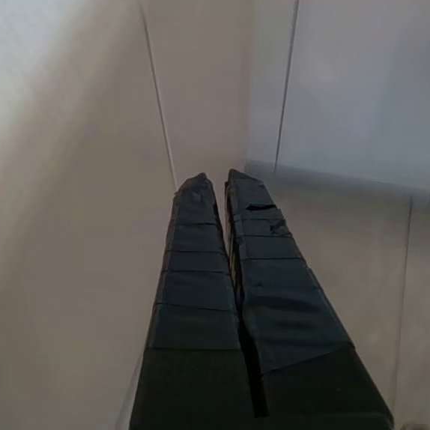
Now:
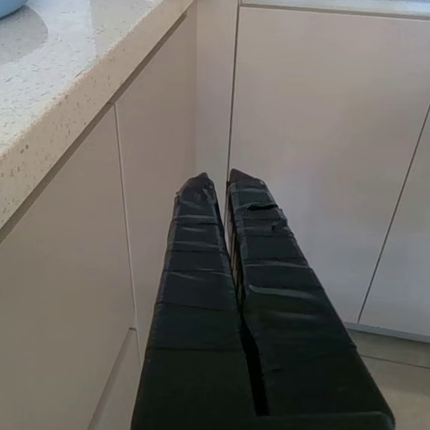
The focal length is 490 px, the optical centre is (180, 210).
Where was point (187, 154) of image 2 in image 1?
[240, 9]
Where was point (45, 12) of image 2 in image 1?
out of view
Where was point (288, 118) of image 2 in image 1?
out of view
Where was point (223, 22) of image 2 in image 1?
out of view
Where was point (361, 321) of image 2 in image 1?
out of view
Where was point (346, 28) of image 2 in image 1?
out of view
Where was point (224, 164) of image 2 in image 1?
[286, 15]
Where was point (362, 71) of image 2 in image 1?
out of view
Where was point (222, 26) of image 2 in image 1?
out of view
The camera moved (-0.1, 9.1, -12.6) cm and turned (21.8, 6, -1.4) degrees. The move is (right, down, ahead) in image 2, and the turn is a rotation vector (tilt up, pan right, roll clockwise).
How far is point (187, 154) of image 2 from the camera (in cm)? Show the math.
In image 1: (240, 9)
Lens distortion: small
With the camera's turn undone = (240, 9) rotated by (-21.8, -6, 1.4) degrees = (188, 207)
Parallax in y = 207 - 154 = 53 px
Pixels from centre = 207 - 210 = -3 px
Depth = (focal length * move down - pixels from centre * move ahead) / parallax = (490 * 9.1 - (-3) * (-12.6)) / 53 = (4459 - 37.8) / 53 = 4421.2 / 53 = 83.4 cm
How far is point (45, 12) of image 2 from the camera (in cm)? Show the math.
In image 1: out of view, so can't triangulate
Depth ≈ 45.1 cm
